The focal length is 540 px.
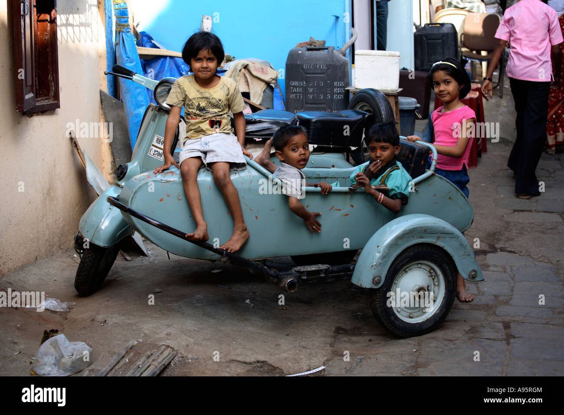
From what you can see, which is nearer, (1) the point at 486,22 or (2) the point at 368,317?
(2) the point at 368,317

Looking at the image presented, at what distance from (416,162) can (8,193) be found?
9.14 ft

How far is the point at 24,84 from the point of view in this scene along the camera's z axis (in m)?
3.73

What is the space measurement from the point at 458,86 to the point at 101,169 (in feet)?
12.0

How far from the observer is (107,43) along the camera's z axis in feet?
19.0

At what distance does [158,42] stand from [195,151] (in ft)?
16.2

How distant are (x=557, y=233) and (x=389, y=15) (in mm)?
6091

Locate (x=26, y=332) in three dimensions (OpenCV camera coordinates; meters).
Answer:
(-1.45, 0.71, 3.09)

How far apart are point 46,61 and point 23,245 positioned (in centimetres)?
154

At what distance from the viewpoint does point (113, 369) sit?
2.69 metres

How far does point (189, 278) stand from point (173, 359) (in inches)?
52.9

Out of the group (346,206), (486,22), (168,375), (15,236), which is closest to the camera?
(168,375)

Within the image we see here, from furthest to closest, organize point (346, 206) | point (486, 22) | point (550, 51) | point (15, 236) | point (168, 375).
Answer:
point (486, 22) > point (550, 51) > point (15, 236) > point (346, 206) > point (168, 375)

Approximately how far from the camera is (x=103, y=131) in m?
5.65

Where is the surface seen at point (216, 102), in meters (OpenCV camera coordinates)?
(-0.40, -0.64, 3.32)

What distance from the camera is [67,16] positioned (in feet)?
16.0

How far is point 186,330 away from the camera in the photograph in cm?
312

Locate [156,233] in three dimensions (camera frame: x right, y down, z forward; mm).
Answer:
(-674, 141, 2910)

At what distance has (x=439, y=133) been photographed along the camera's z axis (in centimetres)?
376

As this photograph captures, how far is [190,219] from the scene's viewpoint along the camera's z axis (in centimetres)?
295

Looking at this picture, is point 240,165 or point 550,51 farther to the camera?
point 550,51

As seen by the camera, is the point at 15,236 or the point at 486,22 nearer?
the point at 15,236

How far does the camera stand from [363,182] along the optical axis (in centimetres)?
314
